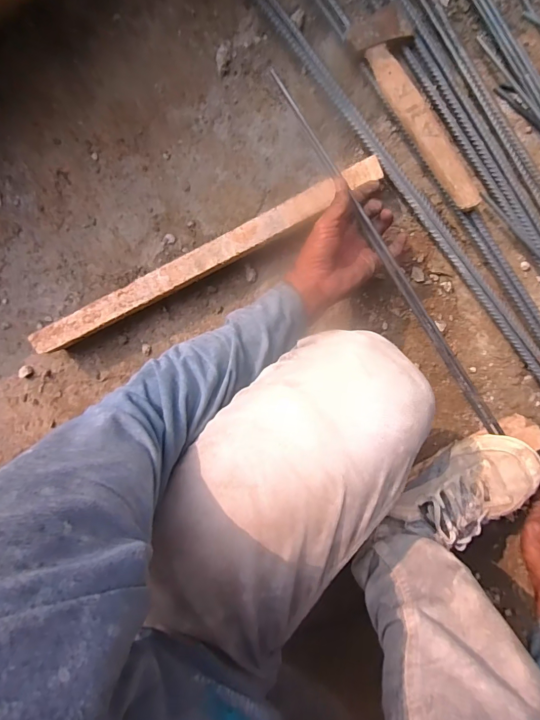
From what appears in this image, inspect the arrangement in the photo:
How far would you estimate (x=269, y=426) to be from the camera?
314 millimetres

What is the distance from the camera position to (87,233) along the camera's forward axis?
0.623 m

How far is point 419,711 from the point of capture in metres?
0.275

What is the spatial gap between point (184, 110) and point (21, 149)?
0.259 metres

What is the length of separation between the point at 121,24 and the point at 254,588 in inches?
26.97

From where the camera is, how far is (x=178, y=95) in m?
0.541

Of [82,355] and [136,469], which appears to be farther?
[82,355]

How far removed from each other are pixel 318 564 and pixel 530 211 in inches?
19.57

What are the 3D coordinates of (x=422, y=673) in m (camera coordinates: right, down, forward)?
(0.110, 0.221, 0.299)

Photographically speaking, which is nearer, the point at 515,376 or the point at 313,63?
the point at 313,63

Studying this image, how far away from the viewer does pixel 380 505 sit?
32.6 centimetres

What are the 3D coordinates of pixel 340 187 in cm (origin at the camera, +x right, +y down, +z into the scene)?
(8.3, -20.0, 43.9)

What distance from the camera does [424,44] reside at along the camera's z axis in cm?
46.8

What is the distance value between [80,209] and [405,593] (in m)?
0.656

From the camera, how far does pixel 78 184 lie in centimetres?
60.2

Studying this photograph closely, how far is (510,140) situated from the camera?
18.79 inches

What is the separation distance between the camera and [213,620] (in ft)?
1.090

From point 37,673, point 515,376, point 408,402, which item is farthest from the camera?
point 515,376

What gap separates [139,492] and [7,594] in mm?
111

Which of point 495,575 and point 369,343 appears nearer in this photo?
point 369,343

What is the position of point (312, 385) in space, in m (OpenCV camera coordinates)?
(0.034, 0.019, 0.313)

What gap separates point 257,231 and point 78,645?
1.536ft

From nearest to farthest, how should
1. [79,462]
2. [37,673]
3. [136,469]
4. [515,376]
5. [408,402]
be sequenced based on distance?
1. [37,673]
2. [79,462]
3. [136,469]
4. [408,402]
5. [515,376]
